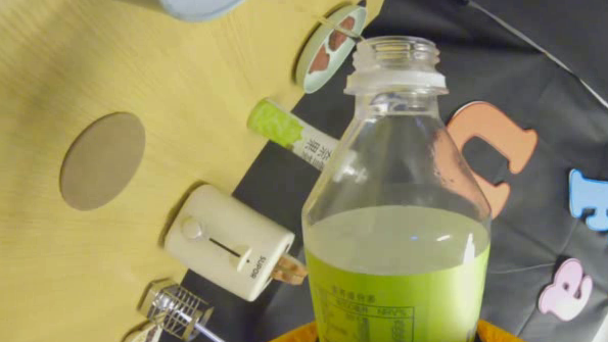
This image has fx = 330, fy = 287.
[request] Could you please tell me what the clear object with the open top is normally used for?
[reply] Holding drinks
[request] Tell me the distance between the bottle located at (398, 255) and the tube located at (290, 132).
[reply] approximately 460 millimetres
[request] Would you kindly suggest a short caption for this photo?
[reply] Open bottle above a cluttered tabletop
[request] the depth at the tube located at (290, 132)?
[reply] approximately 531 millimetres
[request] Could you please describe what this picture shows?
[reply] An open clear bottle with a green label is held above a wooden and black surface with a cream toaster, a round brown disc, a green and white tube and colorful letters.
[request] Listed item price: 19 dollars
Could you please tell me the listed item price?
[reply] The listed item price is 19 dollars.
